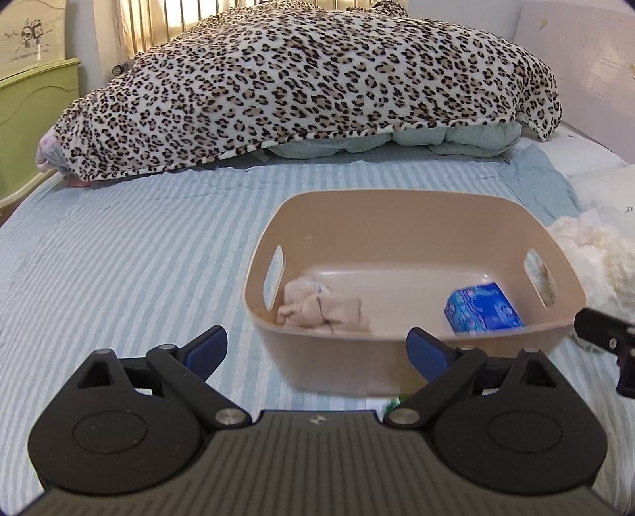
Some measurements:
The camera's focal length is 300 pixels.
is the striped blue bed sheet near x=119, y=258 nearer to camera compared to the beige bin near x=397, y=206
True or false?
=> false
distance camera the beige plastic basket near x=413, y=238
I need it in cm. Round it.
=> 36 centimeters
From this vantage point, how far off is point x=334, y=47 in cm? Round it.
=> 51 centimeters
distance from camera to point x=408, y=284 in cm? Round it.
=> 36 centimeters
